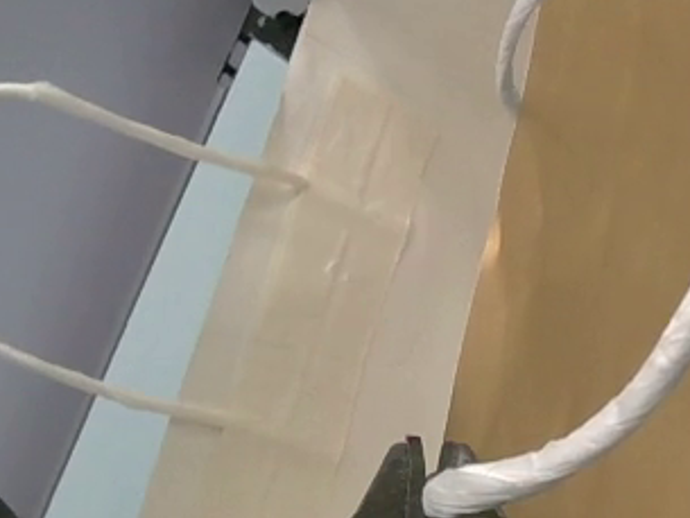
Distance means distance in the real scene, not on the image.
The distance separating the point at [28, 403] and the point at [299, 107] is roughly 0.70 metres.
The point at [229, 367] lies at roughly 0.27 metres from the camera.
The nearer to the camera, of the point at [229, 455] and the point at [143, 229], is the point at [229, 455].
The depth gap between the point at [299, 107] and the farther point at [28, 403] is 0.61 metres.
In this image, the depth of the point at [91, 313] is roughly 0.88 metres.
